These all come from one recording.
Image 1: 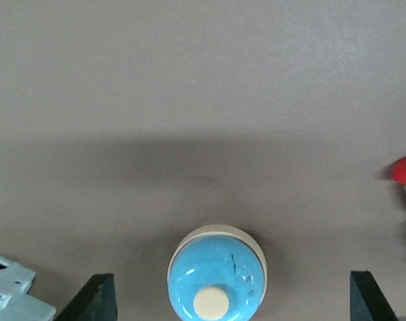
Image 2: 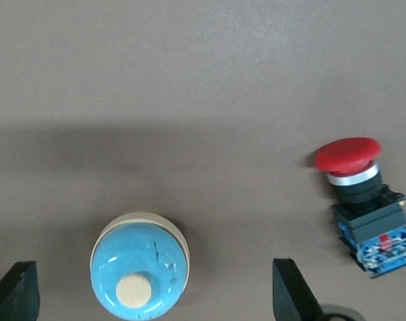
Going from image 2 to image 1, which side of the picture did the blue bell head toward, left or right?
right
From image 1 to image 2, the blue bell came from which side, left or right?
right
